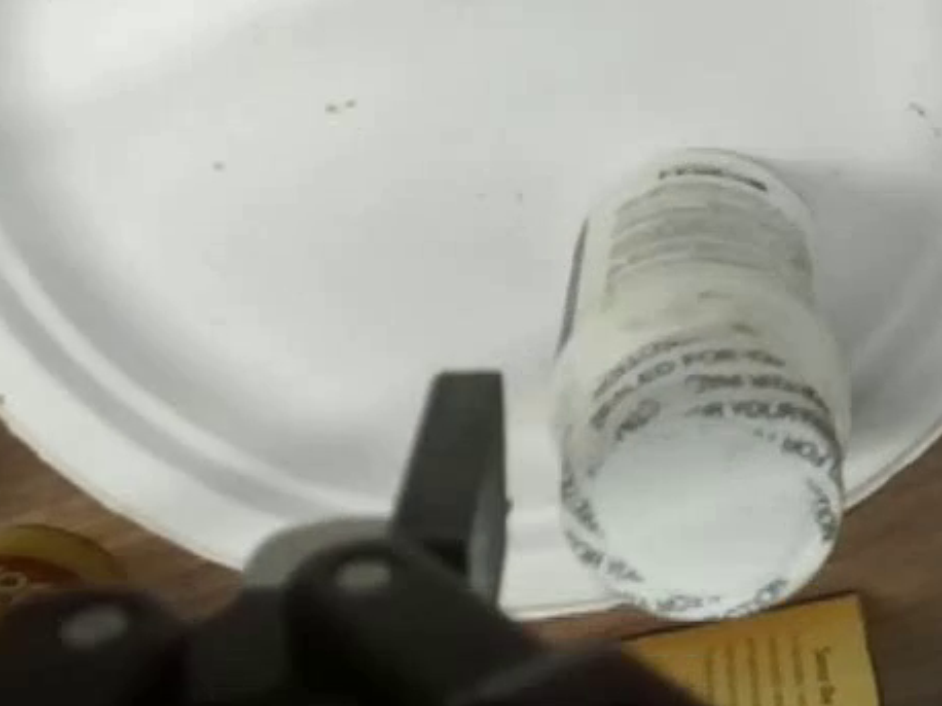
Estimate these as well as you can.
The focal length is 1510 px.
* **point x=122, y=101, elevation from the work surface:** 0.000m
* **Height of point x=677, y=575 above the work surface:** 0.092m
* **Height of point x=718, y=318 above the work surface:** 0.068m
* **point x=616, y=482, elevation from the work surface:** 0.090m
